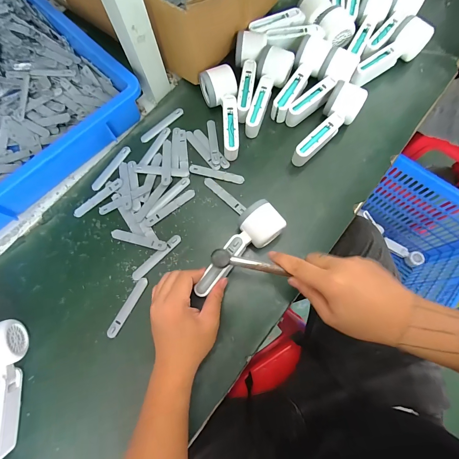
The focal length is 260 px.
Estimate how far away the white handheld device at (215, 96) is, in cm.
45.8
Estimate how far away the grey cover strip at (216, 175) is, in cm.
45.7
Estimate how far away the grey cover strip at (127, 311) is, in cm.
40.4
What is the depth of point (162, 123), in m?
0.477
